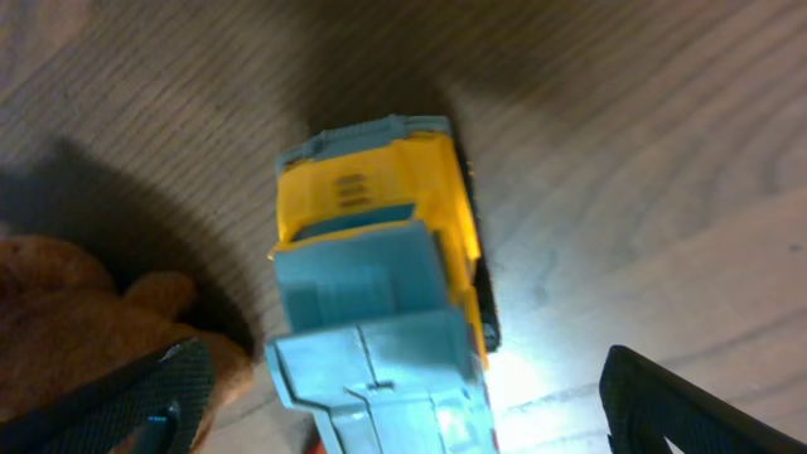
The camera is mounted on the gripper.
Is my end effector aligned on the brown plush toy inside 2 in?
no

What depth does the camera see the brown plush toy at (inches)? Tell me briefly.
I'd estimate 5.3 in.

